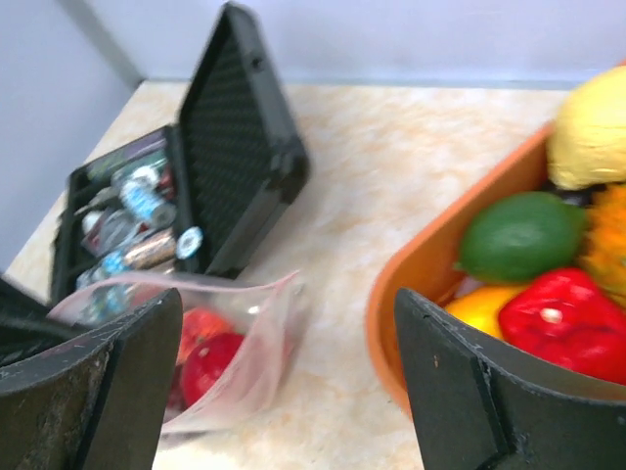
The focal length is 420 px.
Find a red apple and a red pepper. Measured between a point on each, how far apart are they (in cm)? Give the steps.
Red apple: pixel (208, 361), depth ≈ 34.1 cm
Red pepper: pixel (562, 322), depth ≈ 25.0 cm
Difference across the image ≈ 23.6 cm
Depth difference = 34.1 − 25.0 = 9.1 cm
Total distance = √(difference across the image² + depth difference²) = √(23.6² + 9.1²) = 25.3 cm
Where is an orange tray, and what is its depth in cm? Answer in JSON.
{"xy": [419, 269], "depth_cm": 33.1}
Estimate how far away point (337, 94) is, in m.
0.678
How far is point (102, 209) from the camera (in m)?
0.638
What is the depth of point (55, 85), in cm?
80.5
